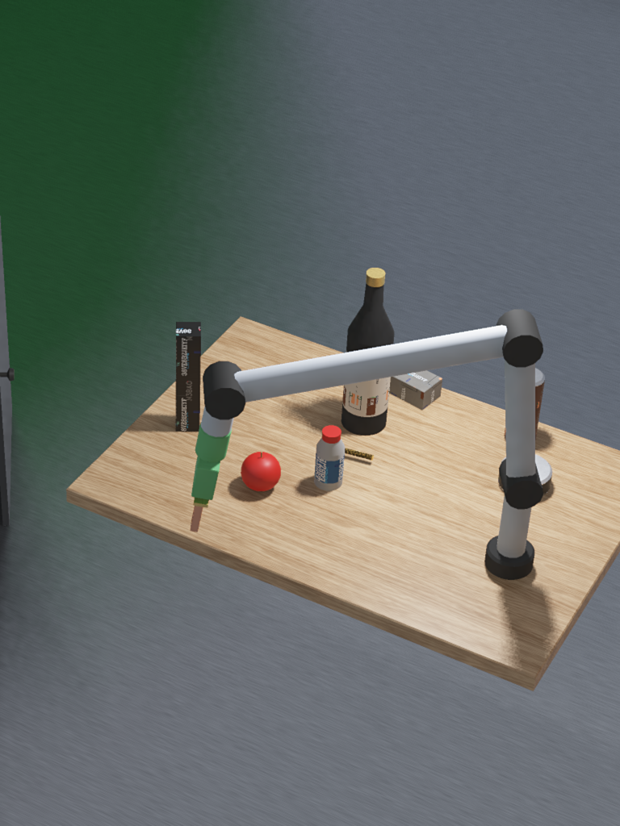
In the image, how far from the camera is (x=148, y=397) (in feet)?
15.076

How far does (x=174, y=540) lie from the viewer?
301.6 centimetres

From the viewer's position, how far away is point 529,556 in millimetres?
2948

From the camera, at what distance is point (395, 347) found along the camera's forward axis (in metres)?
2.690

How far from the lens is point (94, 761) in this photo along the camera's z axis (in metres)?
3.701

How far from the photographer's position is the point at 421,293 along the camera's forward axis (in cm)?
499.0

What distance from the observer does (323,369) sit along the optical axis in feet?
8.784

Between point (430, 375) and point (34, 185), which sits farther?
point (34, 185)

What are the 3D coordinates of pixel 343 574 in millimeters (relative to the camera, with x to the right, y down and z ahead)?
(51, 247, 2948)

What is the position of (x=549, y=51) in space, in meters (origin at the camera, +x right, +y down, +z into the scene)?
(0.752, -1.137, 6.074)

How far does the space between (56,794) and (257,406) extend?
90.3cm

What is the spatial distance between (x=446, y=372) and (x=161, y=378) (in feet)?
2.274

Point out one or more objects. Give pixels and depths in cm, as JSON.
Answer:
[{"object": "bottle", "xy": [362, 335], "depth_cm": 309.9}]

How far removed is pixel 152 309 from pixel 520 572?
2124mm

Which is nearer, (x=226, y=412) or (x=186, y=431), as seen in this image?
(x=226, y=412)

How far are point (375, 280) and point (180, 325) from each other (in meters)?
0.323

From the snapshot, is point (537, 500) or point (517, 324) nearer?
point (517, 324)

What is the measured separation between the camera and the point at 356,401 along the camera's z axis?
125.02 inches
